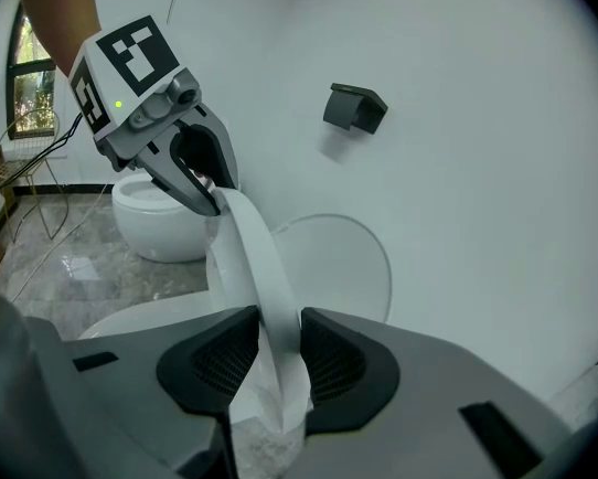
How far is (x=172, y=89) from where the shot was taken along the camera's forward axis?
0.075m

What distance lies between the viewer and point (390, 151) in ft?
1.414

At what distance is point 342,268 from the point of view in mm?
279

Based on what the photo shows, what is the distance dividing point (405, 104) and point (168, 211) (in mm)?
964

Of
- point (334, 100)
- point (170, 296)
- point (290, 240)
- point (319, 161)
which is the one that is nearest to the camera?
point (290, 240)

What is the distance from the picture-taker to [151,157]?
9.3 centimetres

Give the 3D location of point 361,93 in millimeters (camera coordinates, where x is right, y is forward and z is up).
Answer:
(186, 360, 404)

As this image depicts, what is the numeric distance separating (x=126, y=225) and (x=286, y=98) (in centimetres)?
106.4

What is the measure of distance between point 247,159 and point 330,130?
744 millimetres

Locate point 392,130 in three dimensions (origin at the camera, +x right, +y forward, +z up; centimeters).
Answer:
(28.7, 41.2, 31.8)

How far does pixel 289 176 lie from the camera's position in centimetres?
77.4

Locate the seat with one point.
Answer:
(253, 256)

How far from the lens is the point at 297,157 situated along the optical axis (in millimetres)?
722

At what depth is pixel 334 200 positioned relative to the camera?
59.6 centimetres

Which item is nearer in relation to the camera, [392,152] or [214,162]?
[214,162]

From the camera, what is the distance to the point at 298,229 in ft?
1.131

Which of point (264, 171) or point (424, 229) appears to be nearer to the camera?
point (424, 229)

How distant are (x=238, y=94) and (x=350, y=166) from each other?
1208 millimetres
